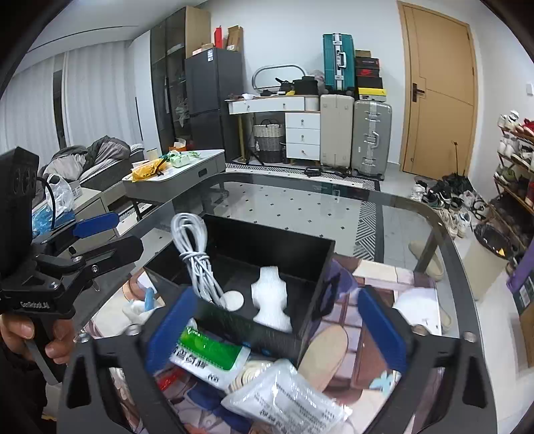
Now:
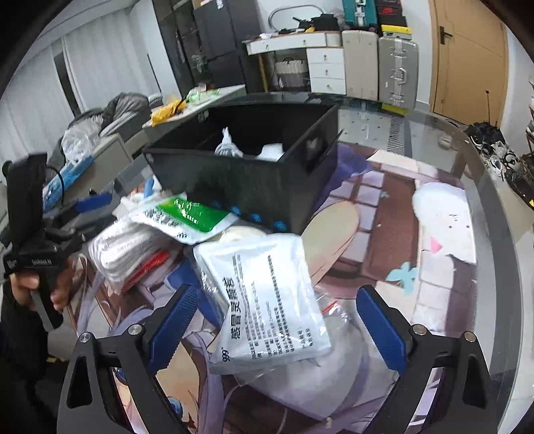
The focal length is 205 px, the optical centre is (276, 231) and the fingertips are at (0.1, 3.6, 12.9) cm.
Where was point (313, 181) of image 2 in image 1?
[313, 323]
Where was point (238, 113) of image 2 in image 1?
[234, 229]
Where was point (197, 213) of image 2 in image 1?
[217, 350]
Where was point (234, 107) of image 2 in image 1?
[232, 222]
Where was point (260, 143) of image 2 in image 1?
[255, 260]
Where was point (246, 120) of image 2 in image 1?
[241, 238]
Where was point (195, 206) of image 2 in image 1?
[212, 341]
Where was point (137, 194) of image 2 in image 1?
[136, 300]
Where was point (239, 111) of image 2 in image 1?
[236, 227]
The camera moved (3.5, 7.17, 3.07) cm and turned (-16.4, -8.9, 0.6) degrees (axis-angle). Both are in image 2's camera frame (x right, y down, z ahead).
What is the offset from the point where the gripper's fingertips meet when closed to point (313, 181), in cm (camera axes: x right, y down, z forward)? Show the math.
In image 1: (313, 323)
Lens distortion: too large to triangulate
Depth ≈ 15.3 cm
Right of the camera = (x - centre x) * depth / focal length = (313 - 276) * 15.3 / 205 = 2.8 cm
Down from the camera = (y - centre y) * depth / focal length = (181 - 231) * 15.3 / 205 = -3.7 cm
Offset = (right, down, depth) - fingertips = (2.8, -3.7, 15.3) - (0.1, 3.6, 12.9) = (2.7, -7.3, 2.4) cm
Is that point where the fingertips would close? no
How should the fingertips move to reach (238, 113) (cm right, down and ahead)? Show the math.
In image 1: (234, 229)
Lens distortion: too large to triangulate
Depth ≈ 22.3 cm
Right of the camera ≈ -4.8 cm
Down from the camera ≈ -14.9 cm
Offset = (right, down, depth) - fingertips = (-4.8, -14.9, 22.3) - (0.1, 3.6, 12.9) = (-4.9, -18.5, 9.4) cm
Is that point where the fingertips would close? no
